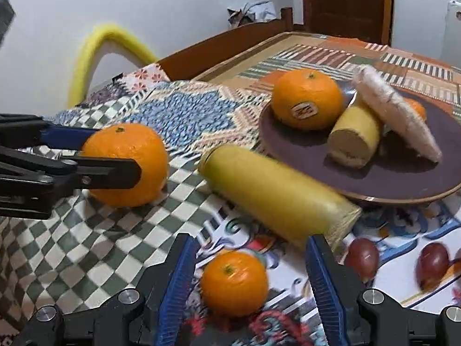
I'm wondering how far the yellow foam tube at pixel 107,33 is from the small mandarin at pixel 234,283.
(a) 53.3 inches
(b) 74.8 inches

(a)

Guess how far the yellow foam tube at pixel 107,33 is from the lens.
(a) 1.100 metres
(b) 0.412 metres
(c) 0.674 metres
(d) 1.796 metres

(a)

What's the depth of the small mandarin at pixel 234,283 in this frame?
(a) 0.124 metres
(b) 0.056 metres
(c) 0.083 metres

(a)

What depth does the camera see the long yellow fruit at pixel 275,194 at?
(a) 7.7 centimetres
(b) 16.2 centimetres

(b)

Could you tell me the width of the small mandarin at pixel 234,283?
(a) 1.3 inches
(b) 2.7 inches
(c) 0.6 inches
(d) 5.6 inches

(a)

